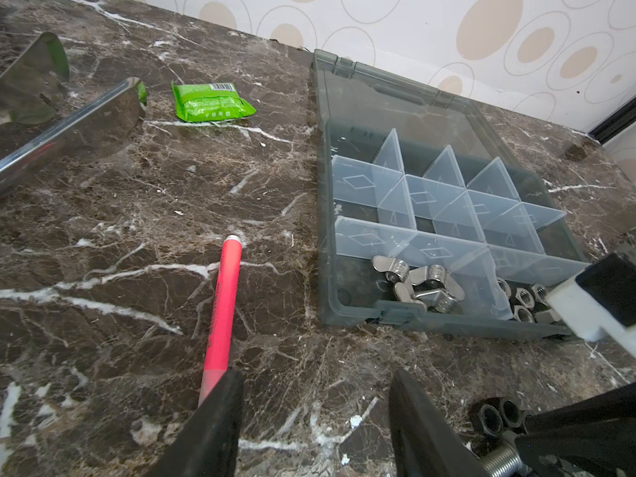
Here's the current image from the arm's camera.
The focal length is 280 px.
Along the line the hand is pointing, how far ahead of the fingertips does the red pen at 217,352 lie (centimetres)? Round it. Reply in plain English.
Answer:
Along where the gripper points, the separation between its tips and the red pen at 217,352 is 7 cm.
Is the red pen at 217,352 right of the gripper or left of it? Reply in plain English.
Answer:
Compared with the jaws, the red pen at 217,352 is off to the left.
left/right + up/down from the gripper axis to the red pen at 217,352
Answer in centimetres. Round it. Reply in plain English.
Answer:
In the gripper's own frame, pointing the fingers straight at the red pen at 217,352 calls for a shift of 7 cm left and 7 cm down.
